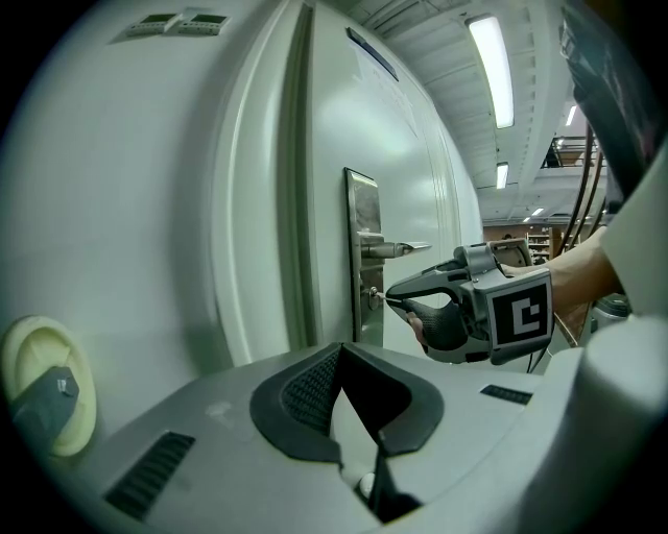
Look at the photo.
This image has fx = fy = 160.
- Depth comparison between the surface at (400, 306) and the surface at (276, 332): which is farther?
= surface at (400, 306)
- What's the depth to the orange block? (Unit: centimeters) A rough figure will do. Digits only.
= Can't see any orange block
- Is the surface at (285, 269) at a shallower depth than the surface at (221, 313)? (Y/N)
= N
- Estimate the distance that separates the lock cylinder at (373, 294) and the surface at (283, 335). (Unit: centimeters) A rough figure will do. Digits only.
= 14
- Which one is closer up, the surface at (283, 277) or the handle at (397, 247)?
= surface at (283, 277)
